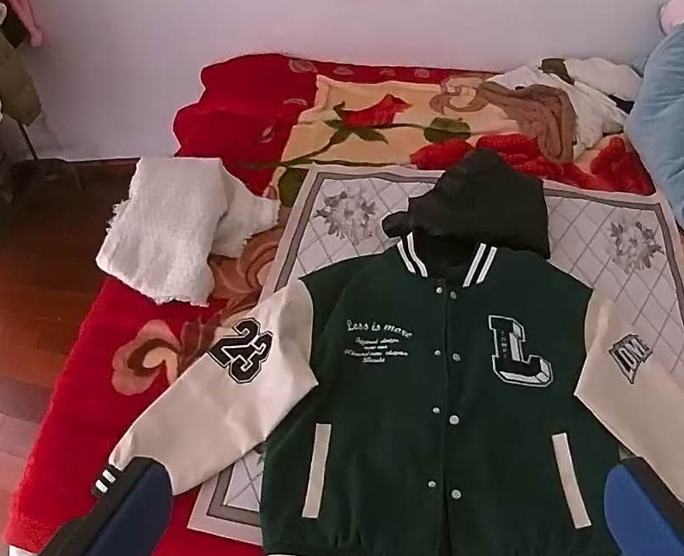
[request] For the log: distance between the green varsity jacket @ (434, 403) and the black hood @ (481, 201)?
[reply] 49.5 centimeters
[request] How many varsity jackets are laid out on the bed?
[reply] There is one varsity jacket.
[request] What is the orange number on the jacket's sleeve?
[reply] The number is black, and it's 23.
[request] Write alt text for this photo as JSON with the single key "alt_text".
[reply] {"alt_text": "A jacket with a hood and pale sleeves spread out on a patterned mat over a floral blanket, with other fabric items lying nearby."}
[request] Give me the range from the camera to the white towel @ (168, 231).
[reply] 118.8 centimeters
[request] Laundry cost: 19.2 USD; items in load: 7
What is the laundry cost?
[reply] The laundry cost is 19.2 USD.
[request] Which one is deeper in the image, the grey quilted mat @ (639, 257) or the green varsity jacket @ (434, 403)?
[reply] the grey quilted mat
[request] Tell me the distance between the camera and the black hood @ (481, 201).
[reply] 118.4 centimeters
